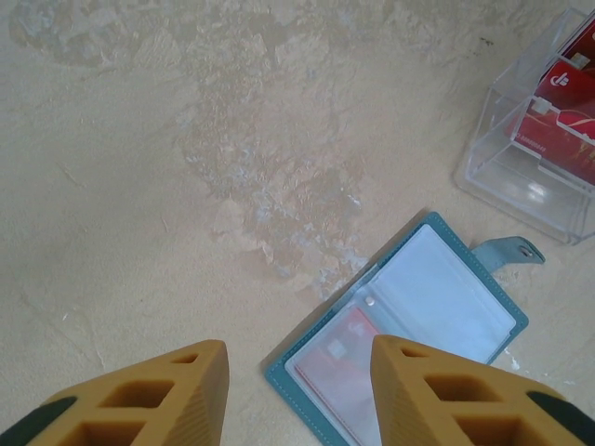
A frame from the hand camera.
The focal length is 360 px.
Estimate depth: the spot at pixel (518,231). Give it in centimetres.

approx. 27.0 cm

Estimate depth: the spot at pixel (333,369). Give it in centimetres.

approx. 22.7 cm

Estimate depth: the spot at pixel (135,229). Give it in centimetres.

approx. 22.4 cm

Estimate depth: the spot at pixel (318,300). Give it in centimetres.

approx. 23.6 cm

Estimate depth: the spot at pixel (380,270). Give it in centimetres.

approx. 24.2 cm

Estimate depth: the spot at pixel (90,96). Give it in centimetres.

approx. 23.3 cm

